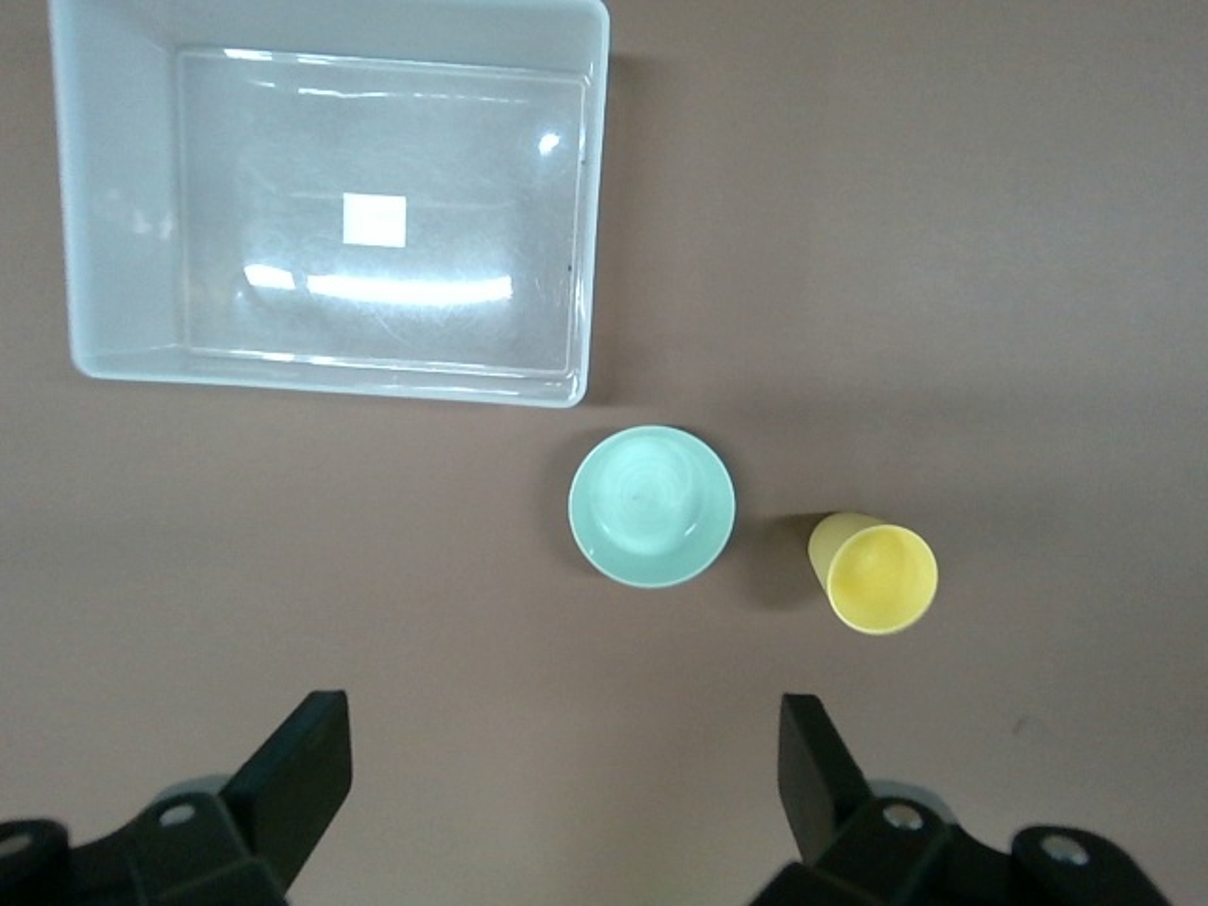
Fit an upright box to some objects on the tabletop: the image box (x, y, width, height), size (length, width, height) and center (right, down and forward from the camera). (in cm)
1. yellow cup: [808, 513, 130, 121], [8.2, 7.7, 8.1], [19.4, 8.1, 54.1] cm
2. turquoise bowl: [568, 425, 168, 164], [12.3, 11.8, 2.6], [3.6, 4.2, 56.3] cm

